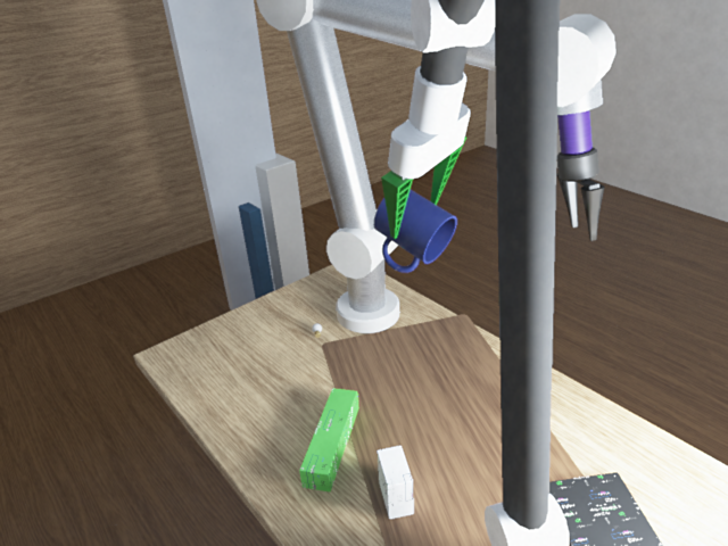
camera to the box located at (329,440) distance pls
928 millimetres
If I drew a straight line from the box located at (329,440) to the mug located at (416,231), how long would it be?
365 millimetres
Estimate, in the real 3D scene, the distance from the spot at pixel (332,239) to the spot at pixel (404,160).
444 millimetres
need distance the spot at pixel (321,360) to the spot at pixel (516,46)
815 millimetres
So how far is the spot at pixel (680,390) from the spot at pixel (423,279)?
1199 millimetres
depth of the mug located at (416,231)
848 millimetres
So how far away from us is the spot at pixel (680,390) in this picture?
2094 millimetres
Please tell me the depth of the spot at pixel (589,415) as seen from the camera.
999 millimetres
